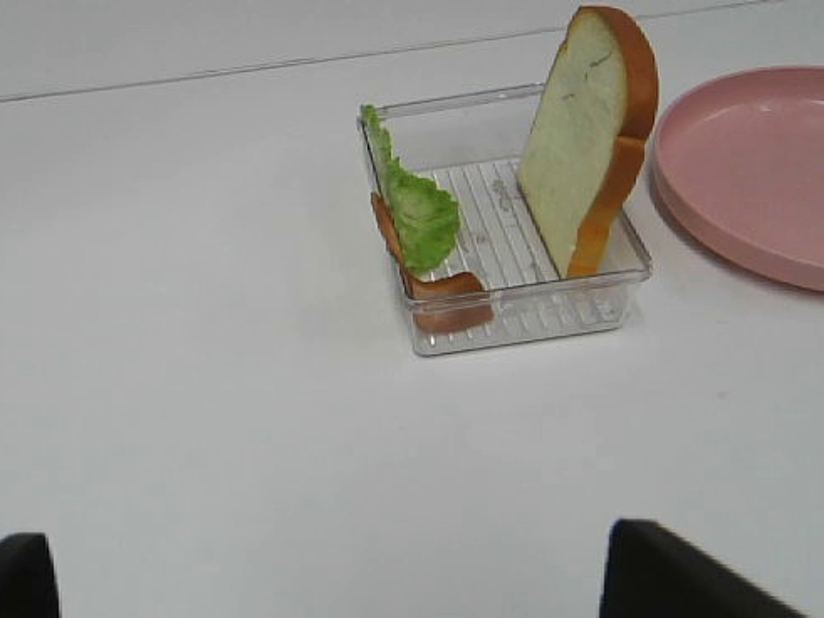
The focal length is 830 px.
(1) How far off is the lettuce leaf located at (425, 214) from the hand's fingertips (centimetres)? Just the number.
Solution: 39.6
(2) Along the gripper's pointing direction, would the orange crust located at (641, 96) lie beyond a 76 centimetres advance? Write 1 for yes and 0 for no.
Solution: 0
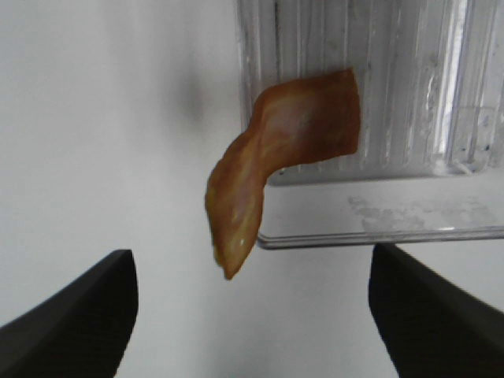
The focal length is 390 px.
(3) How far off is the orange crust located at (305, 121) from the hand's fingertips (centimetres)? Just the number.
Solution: 9.6
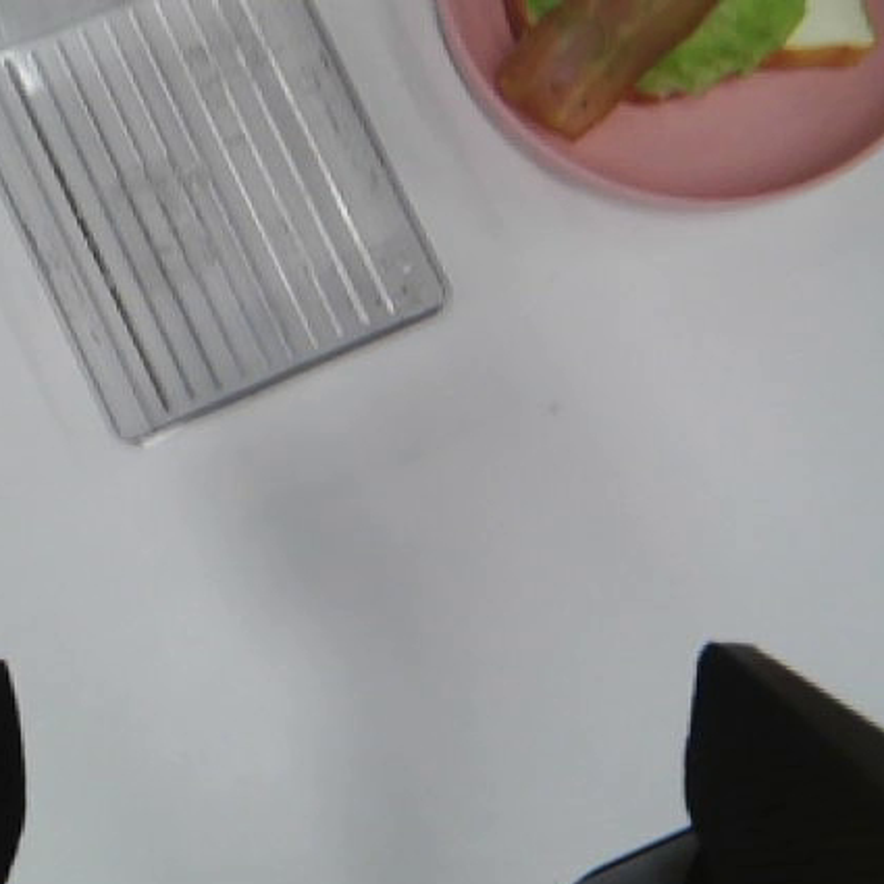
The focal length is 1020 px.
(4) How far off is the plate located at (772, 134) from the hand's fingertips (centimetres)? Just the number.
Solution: 37.8
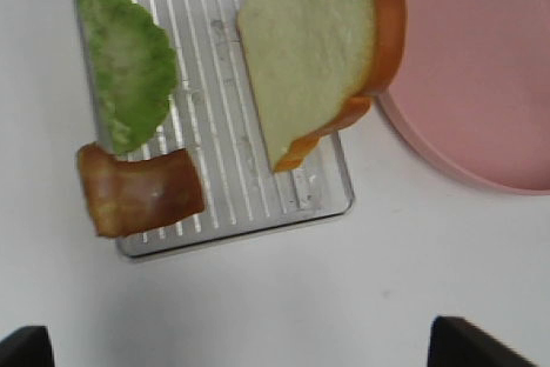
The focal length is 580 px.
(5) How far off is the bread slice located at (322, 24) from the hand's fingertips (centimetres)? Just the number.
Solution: 21.5
